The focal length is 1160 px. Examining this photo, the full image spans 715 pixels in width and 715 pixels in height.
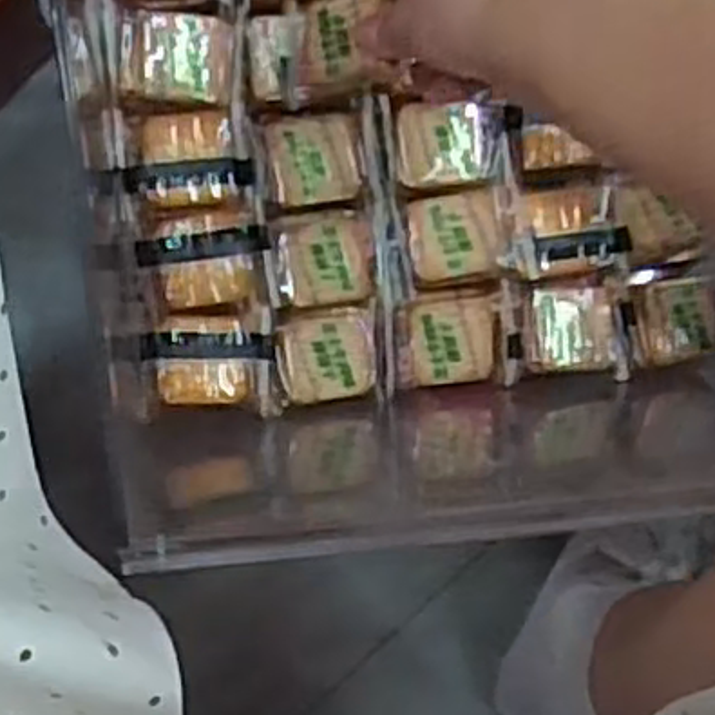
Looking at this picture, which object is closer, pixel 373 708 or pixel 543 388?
pixel 543 388

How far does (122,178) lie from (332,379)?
0.129m

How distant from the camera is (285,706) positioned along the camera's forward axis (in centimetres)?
67.8

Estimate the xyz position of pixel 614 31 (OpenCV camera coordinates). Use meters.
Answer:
(0.071, -0.089, 0.342)

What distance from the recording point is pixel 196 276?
0.520 m

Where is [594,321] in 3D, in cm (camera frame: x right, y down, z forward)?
(11.0, -1.6, 55.9)

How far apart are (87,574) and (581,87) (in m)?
0.206

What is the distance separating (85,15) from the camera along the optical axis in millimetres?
521

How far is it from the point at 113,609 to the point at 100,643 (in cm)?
2.5

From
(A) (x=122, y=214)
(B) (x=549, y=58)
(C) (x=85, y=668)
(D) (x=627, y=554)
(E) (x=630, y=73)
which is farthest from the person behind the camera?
(D) (x=627, y=554)

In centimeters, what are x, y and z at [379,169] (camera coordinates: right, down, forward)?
(0.9, -8.5, 55.3)

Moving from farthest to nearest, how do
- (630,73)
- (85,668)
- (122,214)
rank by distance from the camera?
(122,214) > (630,73) > (85,668)

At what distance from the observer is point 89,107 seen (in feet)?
1.690

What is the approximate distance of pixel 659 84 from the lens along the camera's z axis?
1.066ft

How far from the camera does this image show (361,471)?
55.5 centimetres

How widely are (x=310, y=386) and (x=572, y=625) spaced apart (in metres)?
0.191

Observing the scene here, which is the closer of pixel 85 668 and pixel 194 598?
pixel 85 668

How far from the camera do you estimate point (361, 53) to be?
520 mm

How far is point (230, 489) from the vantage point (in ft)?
1.759

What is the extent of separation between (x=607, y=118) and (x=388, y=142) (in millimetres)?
213

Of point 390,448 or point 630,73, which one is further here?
point 390,448

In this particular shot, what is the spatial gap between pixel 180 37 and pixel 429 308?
0.536ft

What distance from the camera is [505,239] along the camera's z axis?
554 mm
